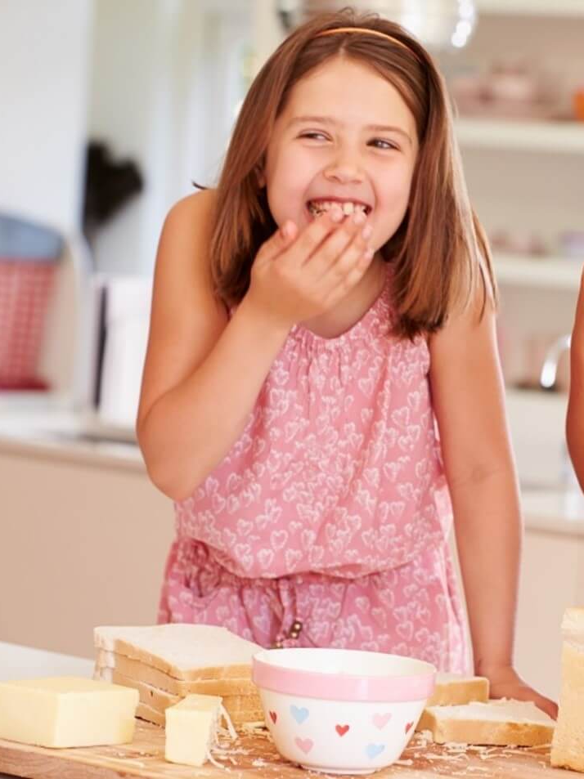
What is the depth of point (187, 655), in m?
2.263
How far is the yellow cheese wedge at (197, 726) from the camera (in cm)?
208.6
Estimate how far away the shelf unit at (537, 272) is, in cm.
583.5
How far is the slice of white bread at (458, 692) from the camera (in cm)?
226.2
